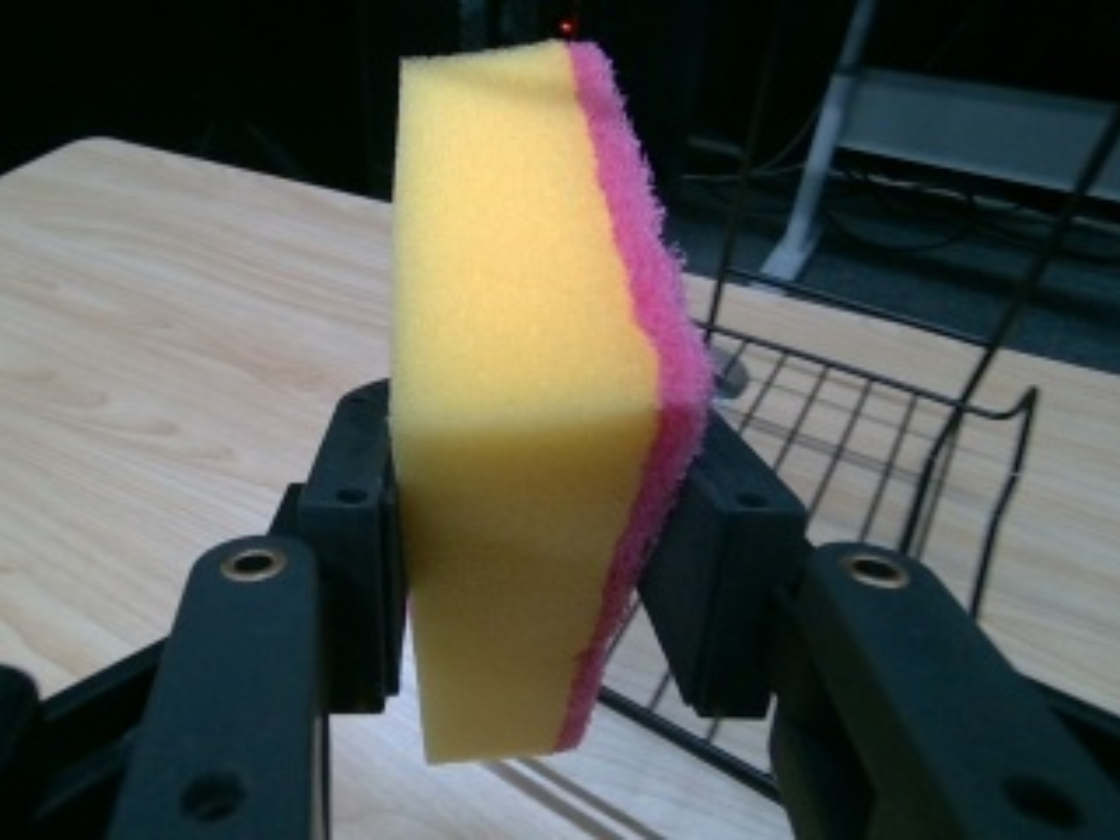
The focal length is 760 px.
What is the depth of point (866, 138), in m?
1.419
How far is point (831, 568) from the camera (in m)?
0.070
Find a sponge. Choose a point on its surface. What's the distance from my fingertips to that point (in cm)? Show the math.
Where the fingertips would meet: pixel (517, 464), depth ≈ 11.2 cm
Sponge: pixel (547, 351), depth ≈ 7.5 cm
Ahead = object depth - fingertip depth = 7.5 - 11.2 = -3.7 cm
Right of the fingertips ≈ 0.0 cm
Down from the fingertips ≈ -1.3 cm
Straight-line distance = √(ahead² + right² + down²) = √((-3.7)² + 0.0² + (-1.3)²) = 3.9 cm
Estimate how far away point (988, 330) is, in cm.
142.4
